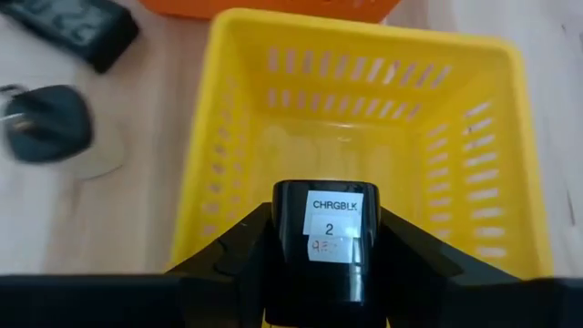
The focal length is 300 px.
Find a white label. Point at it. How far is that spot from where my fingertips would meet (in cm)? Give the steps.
Where the fingertips would meet: pixel (321, 215), depth ≈ 10.9 cm
White label: pixel (329, 249), depth ≈ 7.9 cm
Ahead = object depth − fingertip depth = 7.9 − 10.9 = -3.0 cm
Right of the fingertips ≈ -0.1 cm
Down from the fingertips ≈ 0.4 cm
Straight-line distance = √(ahead² + right² + down²) = √((-3.0)² + (-0.1)² + 0.4²) = 3.0 cm
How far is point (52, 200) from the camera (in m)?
0.140
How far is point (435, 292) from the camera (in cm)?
6.1
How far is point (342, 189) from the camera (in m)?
0.083
